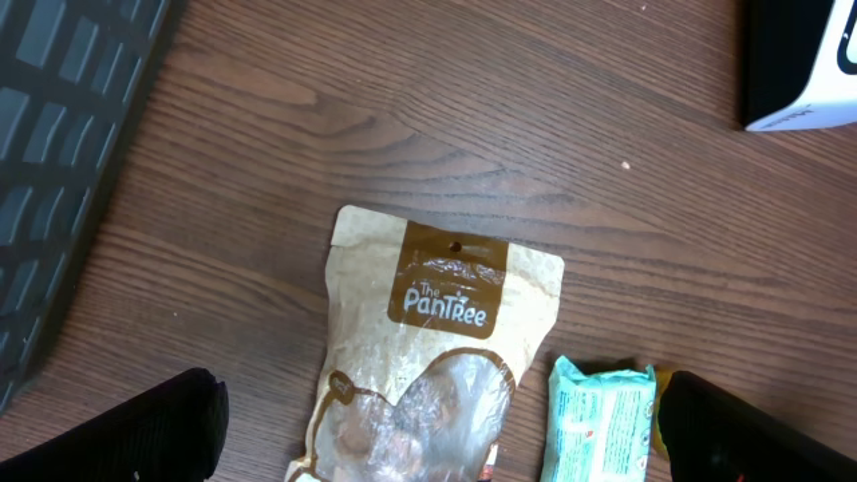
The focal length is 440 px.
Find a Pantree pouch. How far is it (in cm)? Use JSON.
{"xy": [445, 296], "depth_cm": 27.0}
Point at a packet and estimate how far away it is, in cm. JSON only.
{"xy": [603, 403], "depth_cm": 28.9}
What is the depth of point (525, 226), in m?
0.304
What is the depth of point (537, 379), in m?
0.313
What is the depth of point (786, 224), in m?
0.331
